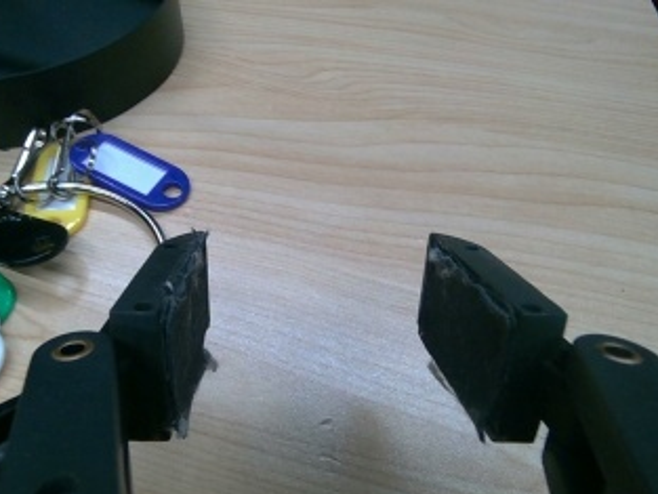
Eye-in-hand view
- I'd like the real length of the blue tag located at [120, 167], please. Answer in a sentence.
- Measured end to end, the blue tag located at [120, 167] is approximately 0.048 m.
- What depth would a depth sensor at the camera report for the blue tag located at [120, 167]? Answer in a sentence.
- Along the camera's viewing axis, the blue tag located at [120, 167] is 0.169 m out.
